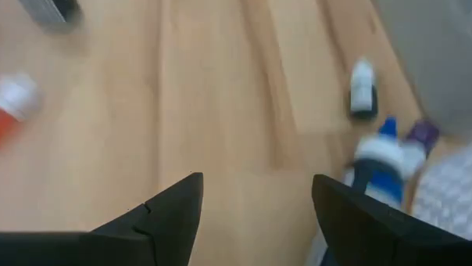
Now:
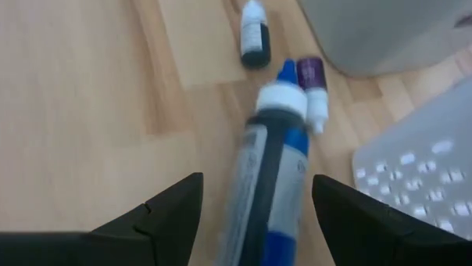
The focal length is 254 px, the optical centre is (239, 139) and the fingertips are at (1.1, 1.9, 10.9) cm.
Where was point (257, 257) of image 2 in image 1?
out of view
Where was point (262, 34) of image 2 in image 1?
[372, 96]
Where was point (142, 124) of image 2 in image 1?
[264, 158]
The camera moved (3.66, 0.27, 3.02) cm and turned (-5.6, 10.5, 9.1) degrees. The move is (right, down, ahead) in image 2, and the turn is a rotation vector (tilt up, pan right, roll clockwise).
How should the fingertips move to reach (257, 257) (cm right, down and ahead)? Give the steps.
Same point in image 1: out of view, so can't triangulate
Depth by eye ≈ 9.1 cm
Right of the camera = (x - centre x) * depth / focal length = (257 - 239) * 9.1 / 254 = 0.6 cm
Down from the camera = (y - centre y) * depth / focal length = (257 - 139) * 9.1 / 254 = 4.2 cm
From the fingertips = (right, down, depth) - fingertips = (0.6, 4.2, 9.1) - (1.1, 1.9, 10.9) = (-0.5, 2.3, -1.8) cm
Between the fingers? maybe
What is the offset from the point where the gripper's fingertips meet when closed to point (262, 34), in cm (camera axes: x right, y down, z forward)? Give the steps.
Same point in image 1: (372, 96)
Lens distortion: small
Corrected for the turn = (372, 96) rotated by (5.6, -10.5, -9.1) degrees = (310, 58)
Shift in x = 310 - 262 = 48 px
Pixels from centre = 310 - 239 = 71 px
Depth = (focal length * move right - pixels from centre * move ahead) / shift = (254 * 3.66 - 71 * 3.02) / 48 = (929.64 - 214.42) / 48 = 715.22 / 48 = 14.9 cm
Right of the camera = (x - centre x) * depth / focal length = (262 - 239) * 14.9 / 254 = 1.3 cm
Down from the camera = (y - centre y) * depth / focal length = (34 - 139) * 14.9 / 254 = -6.2 cm
From the fingertips = (right, down, depth) - fingertips = (1.3, -6.2, 14.9) - (1.1, 1.9, 10.9) = (0.2, -8.1, 4.0) cm
Between the fingers? no
